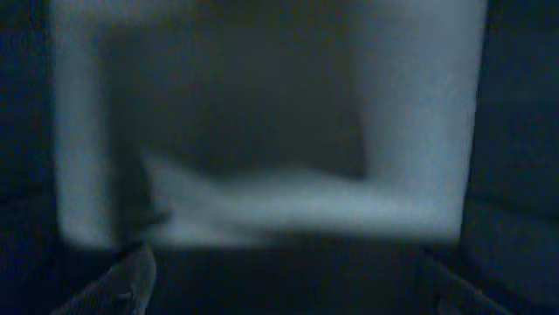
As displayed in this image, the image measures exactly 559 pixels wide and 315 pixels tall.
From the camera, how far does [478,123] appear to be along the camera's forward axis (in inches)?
4.82

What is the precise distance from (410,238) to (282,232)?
2.35 inches

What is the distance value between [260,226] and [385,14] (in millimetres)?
101

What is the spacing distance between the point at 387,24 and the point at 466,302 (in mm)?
101

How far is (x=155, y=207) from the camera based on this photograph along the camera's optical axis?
4.51 inches

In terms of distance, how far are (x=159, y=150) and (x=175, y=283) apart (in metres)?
0.06

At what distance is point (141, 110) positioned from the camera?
0.11 metres

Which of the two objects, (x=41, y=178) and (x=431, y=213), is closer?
(x=41, y=178)

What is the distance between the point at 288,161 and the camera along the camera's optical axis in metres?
0.12

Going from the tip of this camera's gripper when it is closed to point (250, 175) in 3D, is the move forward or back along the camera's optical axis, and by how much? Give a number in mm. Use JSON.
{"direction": "forward", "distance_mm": 22}

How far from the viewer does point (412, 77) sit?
119 mm

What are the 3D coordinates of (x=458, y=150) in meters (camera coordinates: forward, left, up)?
(0.126, -0.079, 0.003)

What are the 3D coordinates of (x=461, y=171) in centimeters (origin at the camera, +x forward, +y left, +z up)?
(12.8, -8.2, -0.6)

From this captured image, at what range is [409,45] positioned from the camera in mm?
117

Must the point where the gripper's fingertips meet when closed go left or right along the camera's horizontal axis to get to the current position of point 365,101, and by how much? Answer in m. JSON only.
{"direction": "right", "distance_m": 0.036}

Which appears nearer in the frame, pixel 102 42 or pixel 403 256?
pixel 102 42

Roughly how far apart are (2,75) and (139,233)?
0.07m

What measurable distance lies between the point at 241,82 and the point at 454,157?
99mm

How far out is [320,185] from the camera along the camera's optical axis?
4.79 inches

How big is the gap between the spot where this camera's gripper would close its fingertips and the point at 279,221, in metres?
0.03

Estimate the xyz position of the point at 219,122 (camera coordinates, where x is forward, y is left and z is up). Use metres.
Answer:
(0.112, 0.025, 0.014)

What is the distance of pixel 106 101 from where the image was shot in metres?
0.11

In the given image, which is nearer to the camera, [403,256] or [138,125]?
[138,125]

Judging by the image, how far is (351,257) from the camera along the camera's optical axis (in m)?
0.13

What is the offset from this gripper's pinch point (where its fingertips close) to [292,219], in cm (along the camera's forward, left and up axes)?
(2.7, -0.5, 0.7)
